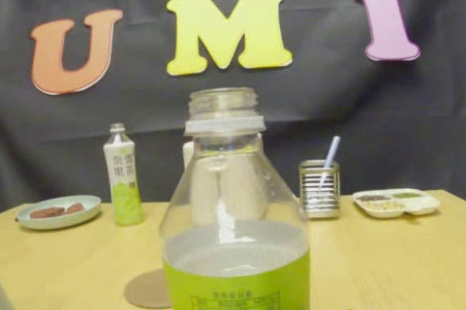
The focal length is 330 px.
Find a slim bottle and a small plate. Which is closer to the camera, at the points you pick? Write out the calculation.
Slim bottle: at (234, 223), depth ≈ 12.4 cm
Small plate: at (50, 223), depth ≈ 58.9 cm
Comparison: 12.4 < 58.9
Closer: slim bottle
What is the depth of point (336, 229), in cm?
56.1
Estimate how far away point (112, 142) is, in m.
0.600
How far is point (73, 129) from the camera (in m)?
0.838
